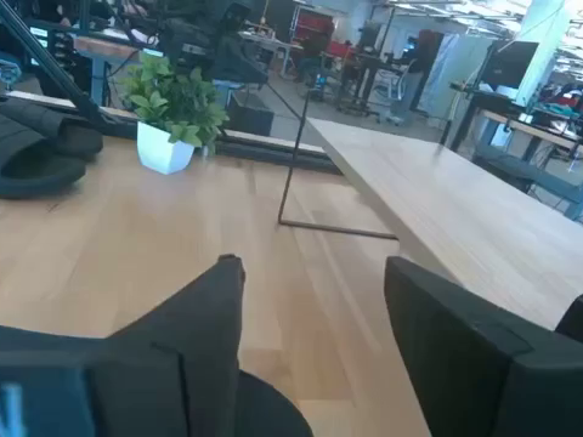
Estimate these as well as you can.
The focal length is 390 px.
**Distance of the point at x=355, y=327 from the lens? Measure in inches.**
About 16 in

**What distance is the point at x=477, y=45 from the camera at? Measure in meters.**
About 3.58 m

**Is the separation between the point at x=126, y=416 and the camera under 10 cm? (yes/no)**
Yes

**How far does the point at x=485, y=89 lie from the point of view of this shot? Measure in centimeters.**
About 341 cm

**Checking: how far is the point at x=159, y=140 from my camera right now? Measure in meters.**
About 0.56 m

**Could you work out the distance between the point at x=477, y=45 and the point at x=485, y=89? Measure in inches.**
About 19 in

